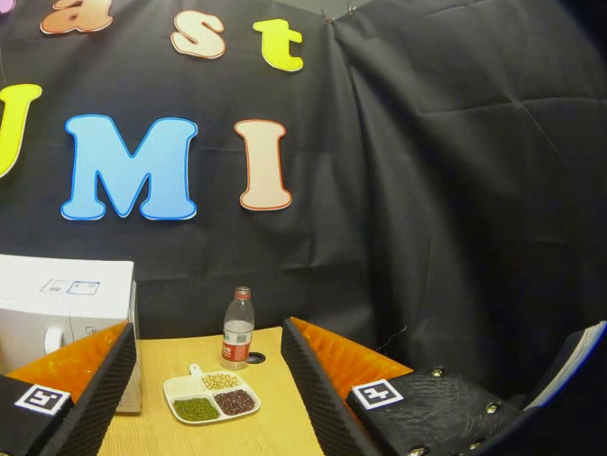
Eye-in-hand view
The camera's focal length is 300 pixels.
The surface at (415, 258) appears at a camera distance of 0.847 m.
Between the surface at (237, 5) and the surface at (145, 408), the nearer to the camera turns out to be the surface at (145, 408).
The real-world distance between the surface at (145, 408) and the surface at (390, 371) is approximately 0.483 m.
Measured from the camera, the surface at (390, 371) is 0.102 m away.
